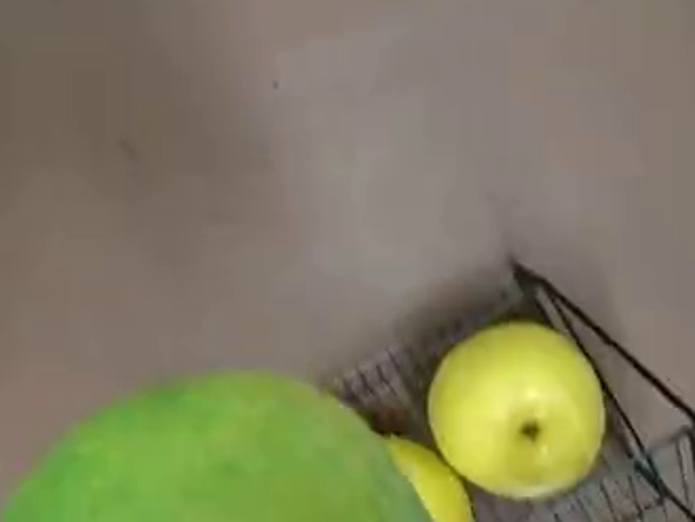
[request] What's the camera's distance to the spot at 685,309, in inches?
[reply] Looks like 23.9 in.
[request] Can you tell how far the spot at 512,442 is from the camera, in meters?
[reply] The camera is 0.508 m from the spot at 512,442.
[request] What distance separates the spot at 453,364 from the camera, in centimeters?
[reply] I'd say 53.1 cm.
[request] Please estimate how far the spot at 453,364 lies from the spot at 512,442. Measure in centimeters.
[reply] The distance is about 6.1 cm.
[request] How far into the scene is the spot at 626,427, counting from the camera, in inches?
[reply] Close to 24.0 in.
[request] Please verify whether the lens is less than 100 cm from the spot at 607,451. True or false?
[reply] True
